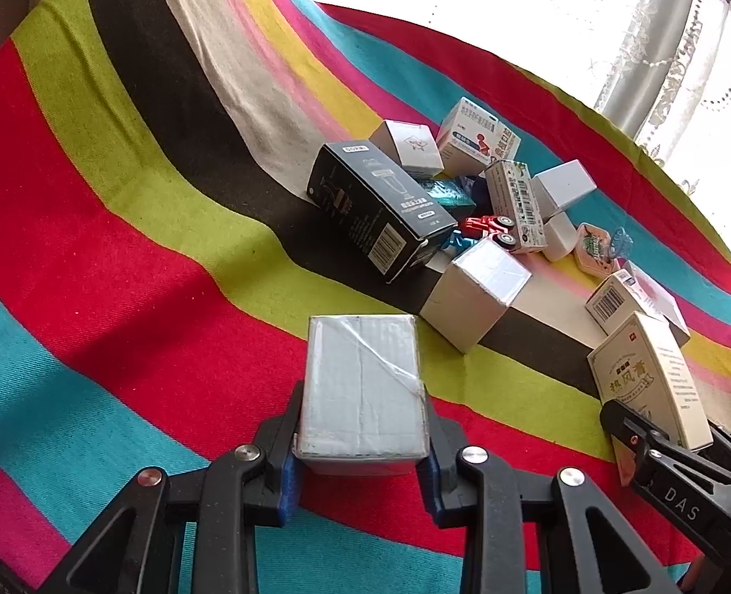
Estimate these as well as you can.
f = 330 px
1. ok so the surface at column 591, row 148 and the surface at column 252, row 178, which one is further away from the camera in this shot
surface at column 591, row 148
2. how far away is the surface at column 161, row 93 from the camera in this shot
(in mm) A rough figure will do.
124
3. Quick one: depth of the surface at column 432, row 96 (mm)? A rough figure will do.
290
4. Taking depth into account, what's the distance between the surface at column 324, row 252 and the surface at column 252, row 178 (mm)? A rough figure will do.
62
